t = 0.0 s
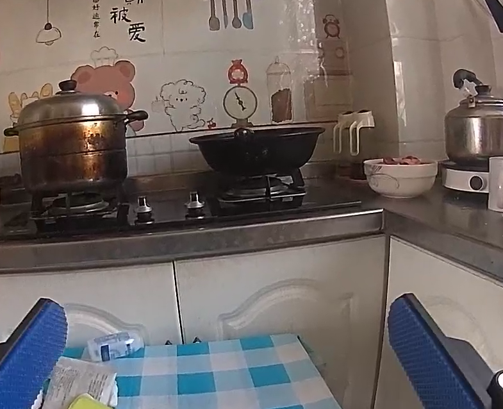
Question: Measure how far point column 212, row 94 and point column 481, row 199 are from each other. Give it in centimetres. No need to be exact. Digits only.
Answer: 80

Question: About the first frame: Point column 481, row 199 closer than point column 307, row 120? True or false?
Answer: true

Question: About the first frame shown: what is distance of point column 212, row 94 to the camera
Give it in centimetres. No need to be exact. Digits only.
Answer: 114

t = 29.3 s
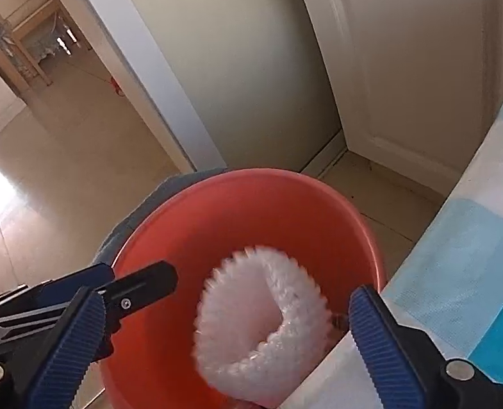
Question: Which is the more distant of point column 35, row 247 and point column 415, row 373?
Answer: point column 35, row 247

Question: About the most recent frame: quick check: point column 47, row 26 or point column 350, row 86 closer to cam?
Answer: point column 350, row 86

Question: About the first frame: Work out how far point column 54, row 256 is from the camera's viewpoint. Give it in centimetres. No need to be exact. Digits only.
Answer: 59

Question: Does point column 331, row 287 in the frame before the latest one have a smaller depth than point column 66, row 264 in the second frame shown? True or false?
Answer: true

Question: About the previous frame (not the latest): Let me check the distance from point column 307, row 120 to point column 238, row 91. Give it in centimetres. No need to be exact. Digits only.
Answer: 24

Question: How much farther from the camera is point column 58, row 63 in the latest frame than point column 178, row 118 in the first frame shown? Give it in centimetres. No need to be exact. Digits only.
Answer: 119

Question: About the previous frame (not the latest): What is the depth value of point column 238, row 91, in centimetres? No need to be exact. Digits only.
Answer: 116

